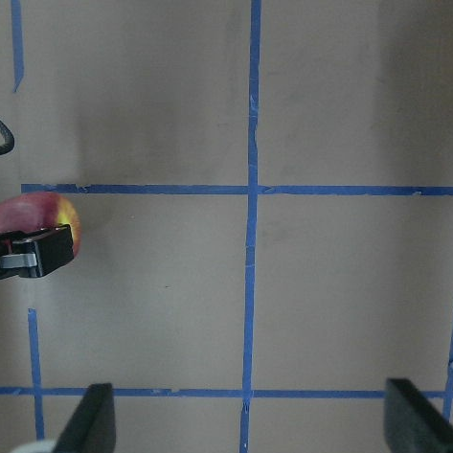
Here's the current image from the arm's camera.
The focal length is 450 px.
> Would a 0.1 m advance of the TCP along its approach vector fall short of the red apple?
Yes.
> In which direction and by how much should the end effector translate sideways to align with the red apple?
0.179 m to the left.
